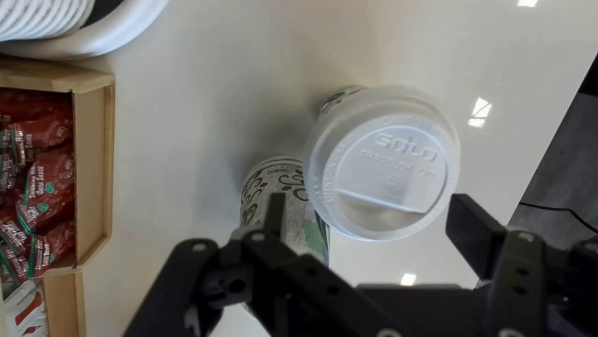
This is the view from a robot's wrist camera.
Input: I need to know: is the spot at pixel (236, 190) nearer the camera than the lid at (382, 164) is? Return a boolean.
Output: False
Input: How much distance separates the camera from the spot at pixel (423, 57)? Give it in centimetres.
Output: ~28.2 cm
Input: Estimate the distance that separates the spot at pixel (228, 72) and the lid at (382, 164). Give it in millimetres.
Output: ~167 mm
